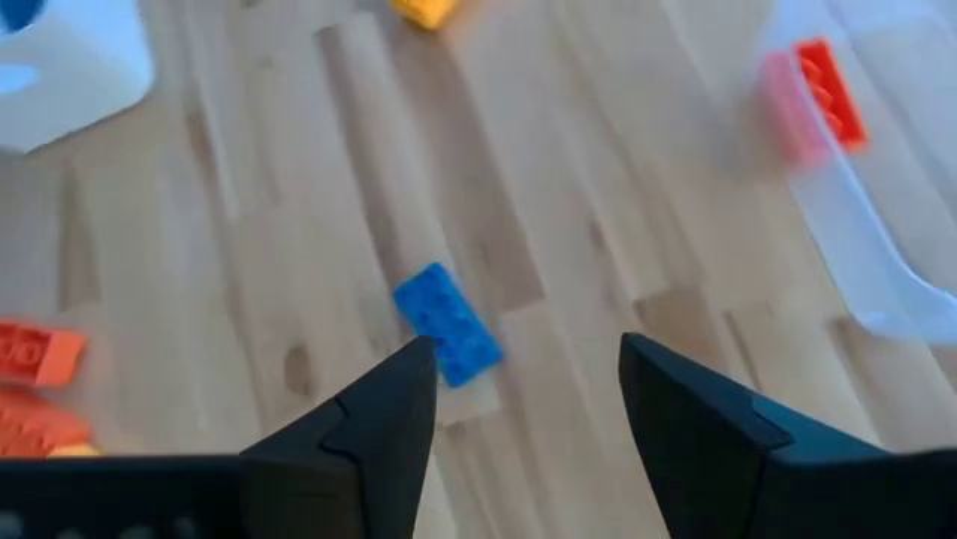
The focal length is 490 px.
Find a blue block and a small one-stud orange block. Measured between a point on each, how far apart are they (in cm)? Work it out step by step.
Blue block: pixel (434, 306), depth ≈ 26.8 cm
Small one-stud orange block: pixel (41, 351), depth ≈ 28.9 cm
Gap across the image ≈ 24.1 cm
Depth gap = 28.9 − 26.8 = 2.1 cm
Distance = √(gap across the image² + depth gap²) = √(24.1² + 2.1²) = 24.2 cm
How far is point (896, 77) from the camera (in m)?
0.287
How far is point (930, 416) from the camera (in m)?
0.247
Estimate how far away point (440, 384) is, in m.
0.280
